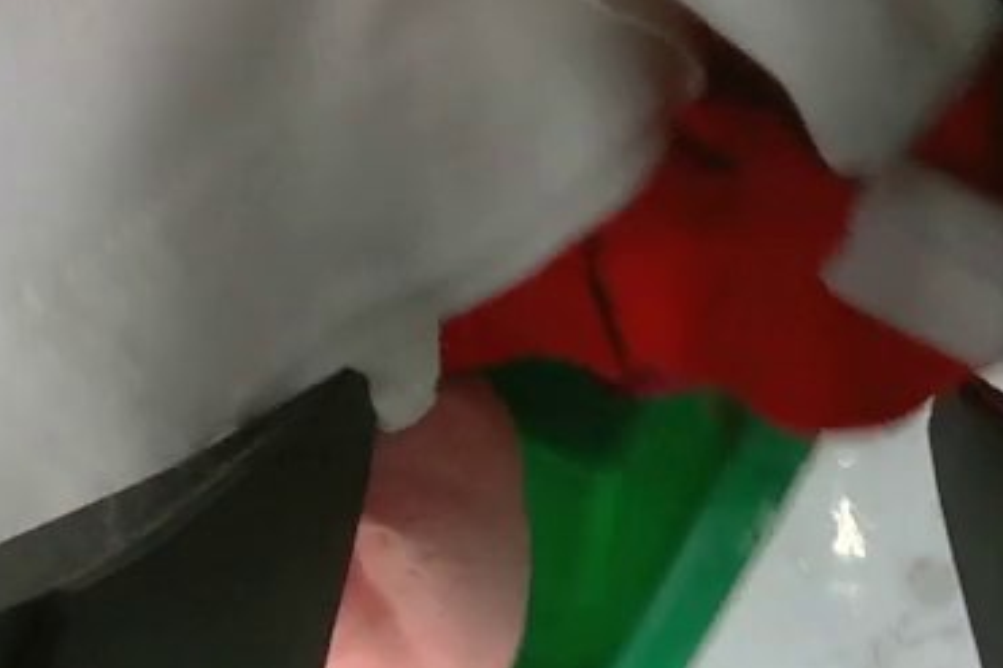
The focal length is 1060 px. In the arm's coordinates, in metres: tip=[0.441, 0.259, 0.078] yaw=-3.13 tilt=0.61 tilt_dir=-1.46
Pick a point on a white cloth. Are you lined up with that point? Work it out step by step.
White cloth: at (217, 66)
Going straight down, the gripper lands at: (669, 282)
Offset right in the image: about -0.038 m
Offset up in the image: about 0.049 m
Image right, in the arm's axes = (cos(yaw), sin(yaw)) = (cos(-3.13), sin(-3.13)) = (-1.000, -0.012)
Image up, in the arm's axes = (-sin(yaw), cos(yaw)) = (0.012, -1.000)
Move = offset right * image right + offset up * image up = -0.038 * (-1.000, -0.012) + 0.049 * (0.012, -1.000) = (0.039, -0.049) m
Target = tip + move = (0.441, 0.259) + (0.039, -0.049) = (0.480, 0.210) m
Distance to move = sqrt(0.039^2 + (-0.049)^2) = 0.063 m
Lined up (within 0.02 m)? 0.063 >= 0.02, so no
